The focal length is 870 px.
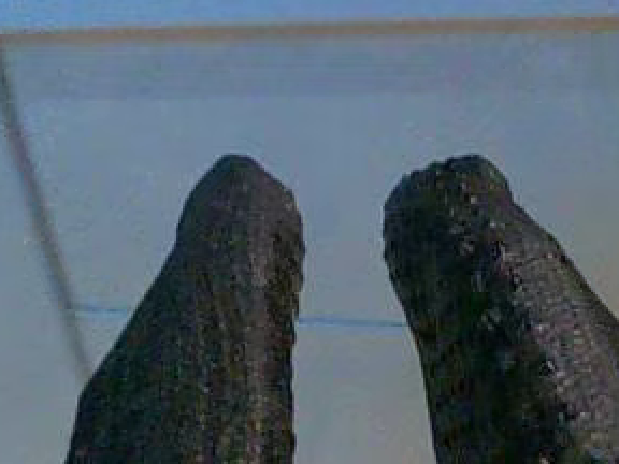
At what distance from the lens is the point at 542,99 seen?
270 millimetres

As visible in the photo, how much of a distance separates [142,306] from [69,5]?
23.4 centimetres

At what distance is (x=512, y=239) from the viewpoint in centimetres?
7.8

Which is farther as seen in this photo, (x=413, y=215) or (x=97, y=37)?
(x=97, y=37)

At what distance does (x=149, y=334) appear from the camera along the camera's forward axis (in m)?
0.071

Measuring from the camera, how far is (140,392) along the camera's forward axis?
0.218ft

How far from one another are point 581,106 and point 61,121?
184mm

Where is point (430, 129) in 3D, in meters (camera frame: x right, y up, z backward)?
(0.040, 0.034, -0.285)

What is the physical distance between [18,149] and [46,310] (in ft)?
0.268

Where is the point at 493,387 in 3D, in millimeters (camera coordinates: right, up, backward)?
(14, -12, -70)

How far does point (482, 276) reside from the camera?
0.251ft

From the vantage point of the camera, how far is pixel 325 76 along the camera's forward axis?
28.1 cm

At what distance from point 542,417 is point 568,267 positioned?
0.021 metres

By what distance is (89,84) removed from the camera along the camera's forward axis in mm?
306

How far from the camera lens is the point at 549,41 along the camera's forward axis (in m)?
0.257

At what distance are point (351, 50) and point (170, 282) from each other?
0.687 ft

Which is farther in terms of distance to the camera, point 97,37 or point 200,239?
point 97,37

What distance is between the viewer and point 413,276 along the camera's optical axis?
0.094 meters

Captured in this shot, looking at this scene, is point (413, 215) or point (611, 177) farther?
point (611, 177)

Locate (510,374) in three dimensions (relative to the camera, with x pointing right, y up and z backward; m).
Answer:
(0.015, -0.011, -0.068)
